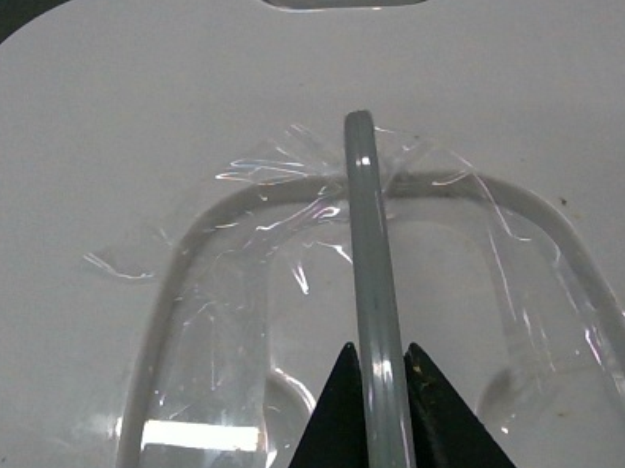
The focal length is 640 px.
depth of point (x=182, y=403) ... 12.4cm
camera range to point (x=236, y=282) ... 14.0cm
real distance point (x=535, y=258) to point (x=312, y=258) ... 4.9cm
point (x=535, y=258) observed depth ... 14.0cm
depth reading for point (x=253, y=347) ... 13.1cm
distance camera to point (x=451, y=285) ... 13.6cm
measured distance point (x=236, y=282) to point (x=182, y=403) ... 2.9cm
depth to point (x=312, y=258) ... 14.2cm
